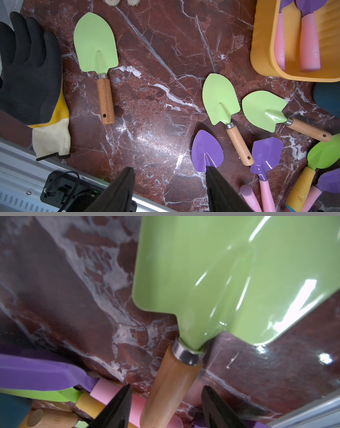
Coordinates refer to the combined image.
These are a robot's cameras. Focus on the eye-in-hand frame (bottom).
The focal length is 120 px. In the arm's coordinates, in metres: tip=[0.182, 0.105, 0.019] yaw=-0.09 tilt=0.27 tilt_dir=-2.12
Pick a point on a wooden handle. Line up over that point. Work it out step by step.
Wooden handle: pixel (174, 385)
Spot straight below the gripper: (167, 390)
Error right in the picture ~ 0.005 m
Error up in the picture ~ 0.031 m
Picture right, in the arm's axes = (cos(yaw), sin(yaw)) = (cos(-0.09), sin(-0.09)) = (0.996, -0.090)
Picture up, in the arm's axes = (-sin(yaw), cos(yaw)) = (0.090, 0.996)
Move = error right * picture right + error up * picture up = 0.005 * (0.996, -0.090) + 0.031 * (0.090, 0.996) = (0.008, 0.030) m
Target = tip + move = (0.182, 0.105) + (0.008, 0.030) = (0.190, 0.135) m
Distance to move = sqrt(0.008**2 + 0.030**2) = 0.031 m
Lined up already (within 0.02 m)? 0.031 >= 0.02, so no
